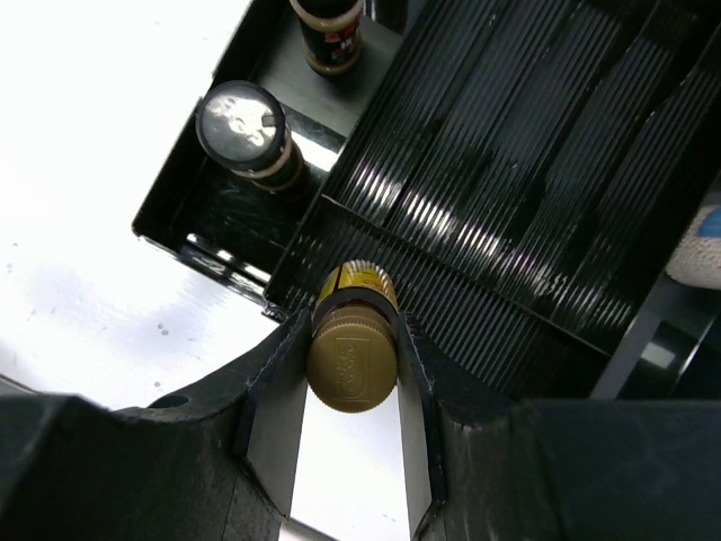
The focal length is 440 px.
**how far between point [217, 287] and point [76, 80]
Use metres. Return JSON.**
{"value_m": 0.171}

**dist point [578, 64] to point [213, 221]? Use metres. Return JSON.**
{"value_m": 0.276}

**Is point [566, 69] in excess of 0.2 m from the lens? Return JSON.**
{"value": true}

